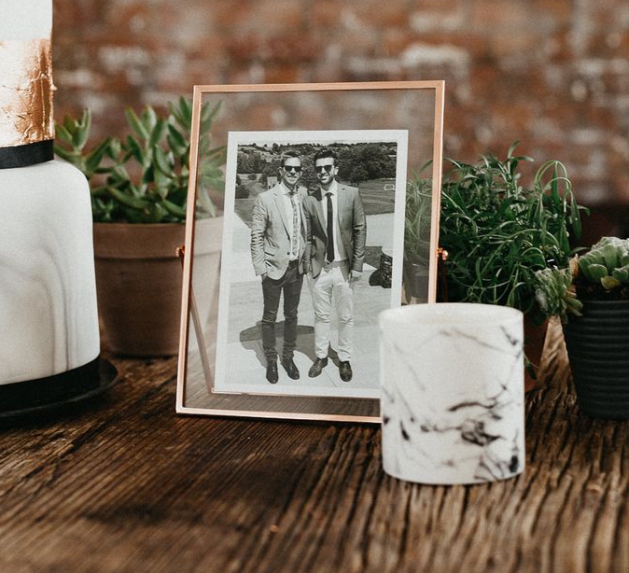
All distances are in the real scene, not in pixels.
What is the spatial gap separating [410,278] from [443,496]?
19 centimetres

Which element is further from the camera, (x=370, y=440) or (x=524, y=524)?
(x=370, y=440)

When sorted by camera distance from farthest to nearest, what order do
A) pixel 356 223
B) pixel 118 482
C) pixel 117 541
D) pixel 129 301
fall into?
pixel 129 301, pixel 356 223, pixel 118 482, pixel 117 541

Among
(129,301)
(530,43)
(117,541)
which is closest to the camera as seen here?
(117,541)

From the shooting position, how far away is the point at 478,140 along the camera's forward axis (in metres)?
1.37

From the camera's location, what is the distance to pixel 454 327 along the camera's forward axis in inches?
20.9

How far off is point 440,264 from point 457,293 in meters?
0.04

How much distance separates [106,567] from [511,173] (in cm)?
49

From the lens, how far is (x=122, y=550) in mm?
473

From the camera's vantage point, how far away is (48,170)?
0.70 meters

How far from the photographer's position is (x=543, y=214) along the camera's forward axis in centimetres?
73

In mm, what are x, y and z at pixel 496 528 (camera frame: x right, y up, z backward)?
(102, -136, -491)

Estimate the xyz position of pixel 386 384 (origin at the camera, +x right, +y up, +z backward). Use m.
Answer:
(0.05, -0.06, -0.56)

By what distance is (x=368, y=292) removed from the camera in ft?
2.22

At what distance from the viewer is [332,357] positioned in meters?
0.68

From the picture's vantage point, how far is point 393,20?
1.37 meters

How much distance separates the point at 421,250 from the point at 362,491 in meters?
0.21

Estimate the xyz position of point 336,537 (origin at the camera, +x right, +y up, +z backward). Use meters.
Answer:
(0.01, -0.14, -0.48)

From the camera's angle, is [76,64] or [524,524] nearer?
[524,524]

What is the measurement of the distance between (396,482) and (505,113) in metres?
0.92

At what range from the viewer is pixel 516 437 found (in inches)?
22.1

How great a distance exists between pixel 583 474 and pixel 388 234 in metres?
0.23

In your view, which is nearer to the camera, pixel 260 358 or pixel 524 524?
pixel 524 524
